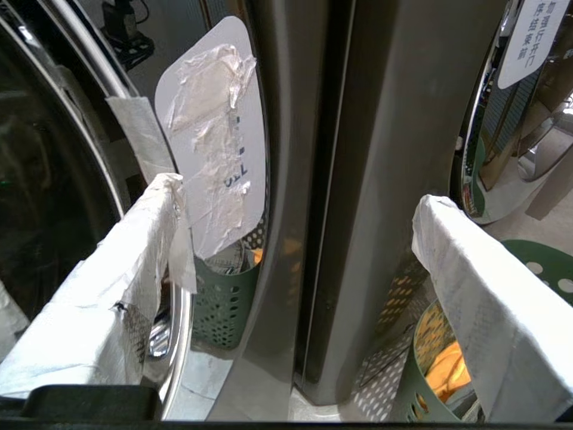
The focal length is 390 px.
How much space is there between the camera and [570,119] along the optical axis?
0.425m

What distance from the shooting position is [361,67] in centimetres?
23.1

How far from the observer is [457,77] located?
0.256m

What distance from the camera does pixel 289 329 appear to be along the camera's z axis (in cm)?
40.0

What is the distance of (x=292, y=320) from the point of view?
15.46 inches
